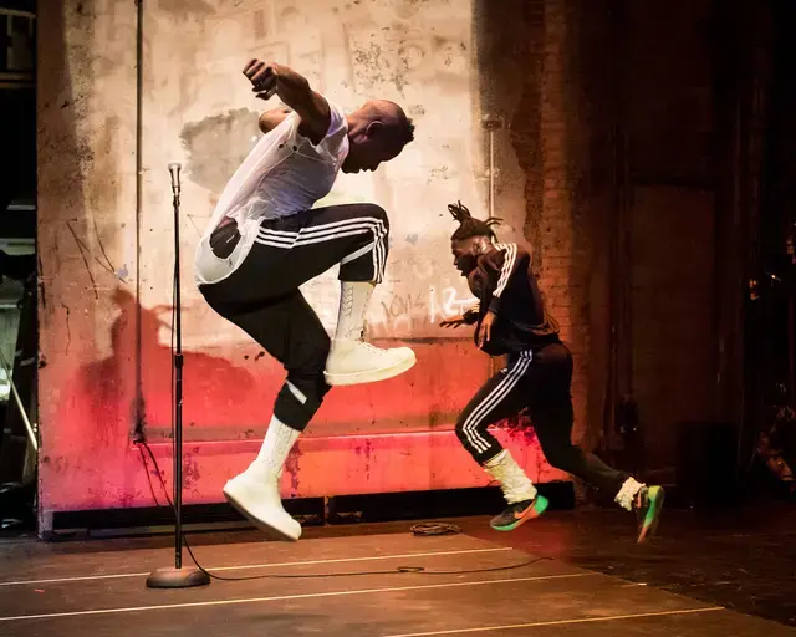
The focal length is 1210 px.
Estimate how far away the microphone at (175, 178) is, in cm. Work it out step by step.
Opposite edges: (174, 162), (174, 194)
Physical size across the line of sight ≈ 15.2 cm
Size in pixels = 194 - 162 = 32 px
Depth = focal length * physical size / size in pixels = 1210 * 15.2 / 32 = 574.8 cm
